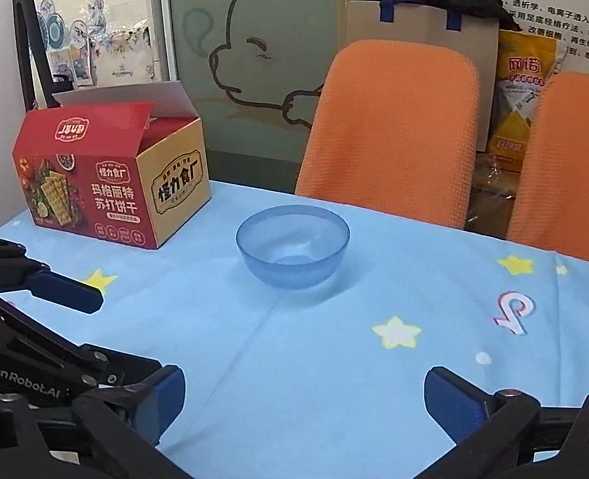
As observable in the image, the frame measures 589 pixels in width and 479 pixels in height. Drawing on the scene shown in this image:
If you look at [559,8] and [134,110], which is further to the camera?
[559,8]

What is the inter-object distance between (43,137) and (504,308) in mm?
523

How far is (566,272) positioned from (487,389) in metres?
0.187

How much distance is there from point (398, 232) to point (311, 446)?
25.8 cm

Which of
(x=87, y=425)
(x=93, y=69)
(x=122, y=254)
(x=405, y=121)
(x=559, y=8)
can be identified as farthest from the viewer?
(x=93, y=69)

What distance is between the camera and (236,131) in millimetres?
1651

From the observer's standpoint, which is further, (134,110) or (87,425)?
(134,110)

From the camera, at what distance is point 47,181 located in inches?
17.41

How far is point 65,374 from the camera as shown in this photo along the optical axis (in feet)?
0.472

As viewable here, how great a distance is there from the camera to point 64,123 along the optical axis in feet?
1.379

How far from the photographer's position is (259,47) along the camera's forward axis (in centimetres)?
142.6

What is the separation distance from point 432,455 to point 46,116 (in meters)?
0.524

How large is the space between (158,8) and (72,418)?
1823 millimetres

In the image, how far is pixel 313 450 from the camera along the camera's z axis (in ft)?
0.781

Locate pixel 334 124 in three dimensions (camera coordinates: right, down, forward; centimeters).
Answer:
(8.4, -24.5, 87.8)

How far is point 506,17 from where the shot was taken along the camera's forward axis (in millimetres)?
845

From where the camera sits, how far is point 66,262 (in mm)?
423

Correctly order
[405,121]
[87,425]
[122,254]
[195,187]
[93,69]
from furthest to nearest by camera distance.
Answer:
[93,69], [405,121], [195,187], [122,254], [87,425]

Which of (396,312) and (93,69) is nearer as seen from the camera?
(396,312)

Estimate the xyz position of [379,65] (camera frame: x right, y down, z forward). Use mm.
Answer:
(173, -361, 806)

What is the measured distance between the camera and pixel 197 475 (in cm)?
22.4

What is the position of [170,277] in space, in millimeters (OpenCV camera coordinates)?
(-120, 35, 393)

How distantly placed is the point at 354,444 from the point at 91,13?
7.071ft
